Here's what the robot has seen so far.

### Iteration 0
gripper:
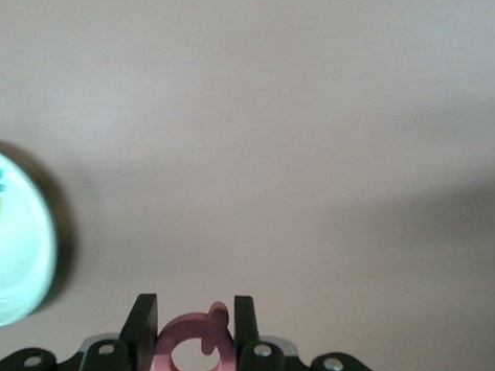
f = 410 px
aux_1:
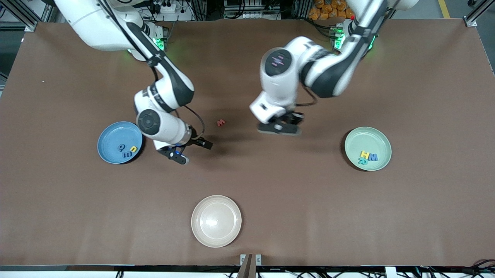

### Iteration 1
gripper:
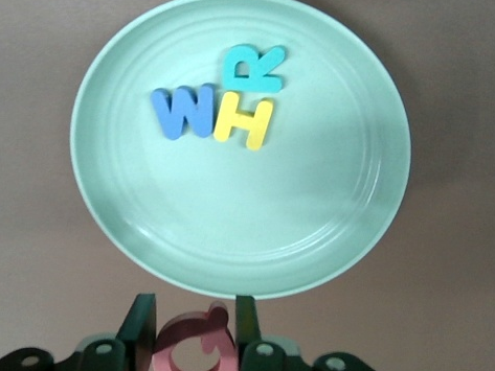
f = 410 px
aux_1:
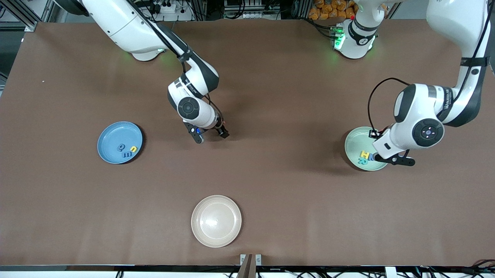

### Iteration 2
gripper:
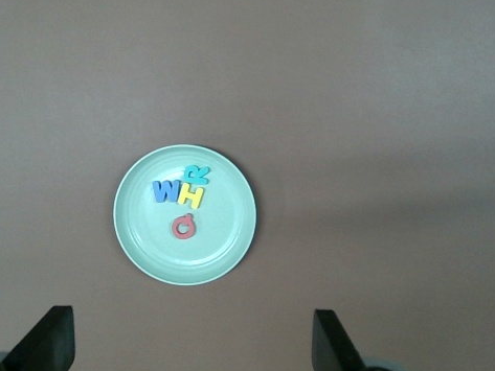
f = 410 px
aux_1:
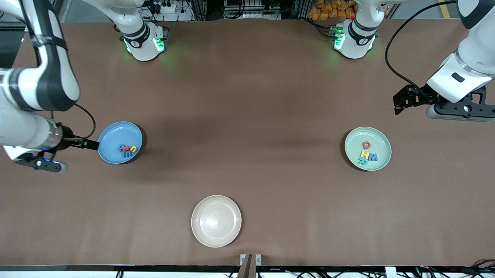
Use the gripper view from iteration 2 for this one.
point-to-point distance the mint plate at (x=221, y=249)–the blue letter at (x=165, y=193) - 11.5 cm.
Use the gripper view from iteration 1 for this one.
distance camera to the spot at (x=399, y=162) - 23.5 cm.
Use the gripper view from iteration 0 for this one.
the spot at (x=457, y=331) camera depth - 37.7 cm.
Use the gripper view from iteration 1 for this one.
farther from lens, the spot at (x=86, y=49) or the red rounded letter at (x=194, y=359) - The red rounded letter at (x=194, y=359).
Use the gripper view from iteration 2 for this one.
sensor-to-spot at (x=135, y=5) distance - 55.3 cm.
